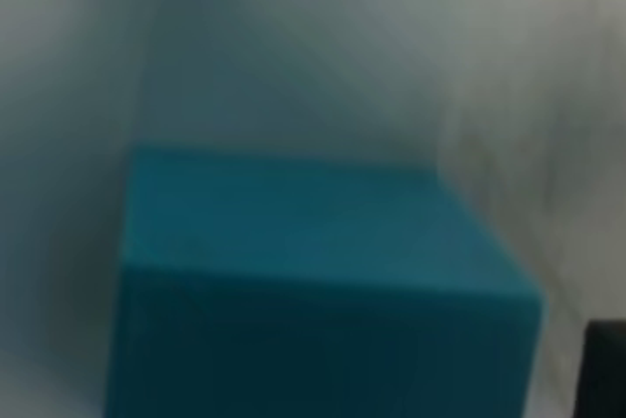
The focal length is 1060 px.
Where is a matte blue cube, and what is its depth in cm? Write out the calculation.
Position in the image: (327, 329)
Edge pixels: (116, 329), (533, 361)
Span in pixels = √((533 − 116)² + (361 − 329)²) = 418 px
Physical span ≈ 4.1 cm
Depth = focal length × physical span ÷ span in pixels = 1060 × 4.1 ÷ 418 = 10.4 cm
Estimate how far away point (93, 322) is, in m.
0.13
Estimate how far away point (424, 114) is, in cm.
12.4
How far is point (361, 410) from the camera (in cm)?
10.5
